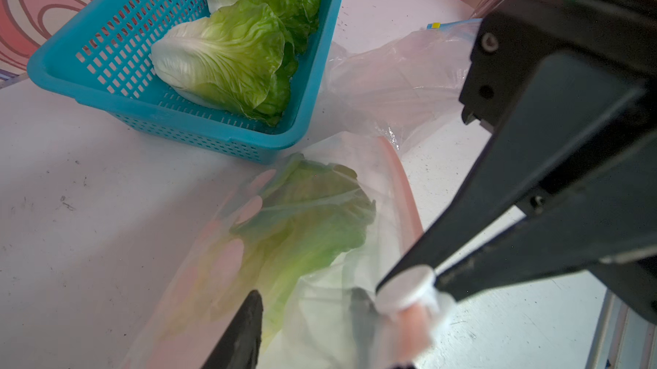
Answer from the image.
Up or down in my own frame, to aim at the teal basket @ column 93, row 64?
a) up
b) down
a) up
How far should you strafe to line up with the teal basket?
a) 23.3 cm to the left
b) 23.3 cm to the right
a) 23.3 cm to the left
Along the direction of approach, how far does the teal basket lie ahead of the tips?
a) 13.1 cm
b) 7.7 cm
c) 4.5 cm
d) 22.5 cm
d) 22.5 cm
